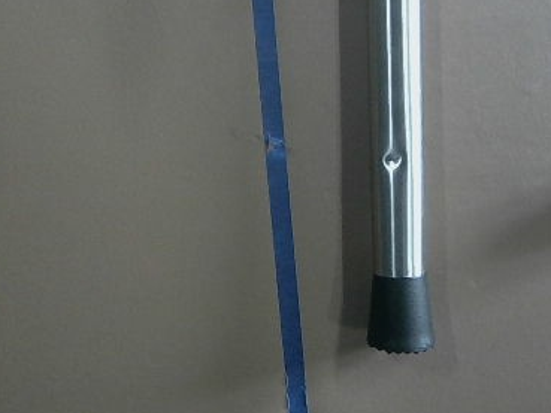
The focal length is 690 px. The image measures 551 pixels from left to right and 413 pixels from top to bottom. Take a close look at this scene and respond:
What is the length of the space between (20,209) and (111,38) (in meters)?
0.093

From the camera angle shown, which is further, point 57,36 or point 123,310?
point 123,310

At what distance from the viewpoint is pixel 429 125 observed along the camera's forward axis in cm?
33.7

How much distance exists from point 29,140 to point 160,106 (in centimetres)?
6.4

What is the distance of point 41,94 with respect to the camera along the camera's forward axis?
12.94 inches

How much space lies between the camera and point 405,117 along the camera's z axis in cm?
31.6

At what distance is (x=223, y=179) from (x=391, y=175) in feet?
0.267

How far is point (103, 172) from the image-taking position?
0.335 m

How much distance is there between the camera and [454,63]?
0.332 metres

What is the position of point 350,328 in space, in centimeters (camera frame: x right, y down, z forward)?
(3.7, 6.1, 35.1)

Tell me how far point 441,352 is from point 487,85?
5.36 inches

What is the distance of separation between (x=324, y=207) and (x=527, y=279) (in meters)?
0.110

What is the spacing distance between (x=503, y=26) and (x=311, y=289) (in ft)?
0.525

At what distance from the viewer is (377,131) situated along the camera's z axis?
1.056ft

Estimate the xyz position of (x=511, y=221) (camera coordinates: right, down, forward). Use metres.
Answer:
(0.118, 0.007, 0.345)

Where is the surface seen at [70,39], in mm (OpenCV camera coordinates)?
(-96, -79, 325)

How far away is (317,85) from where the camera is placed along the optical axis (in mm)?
332

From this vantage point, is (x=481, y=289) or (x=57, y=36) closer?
(x=57, y=36)

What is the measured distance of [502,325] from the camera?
1.160 feet

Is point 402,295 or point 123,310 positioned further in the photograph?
point 123,310

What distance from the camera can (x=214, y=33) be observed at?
32.6cm
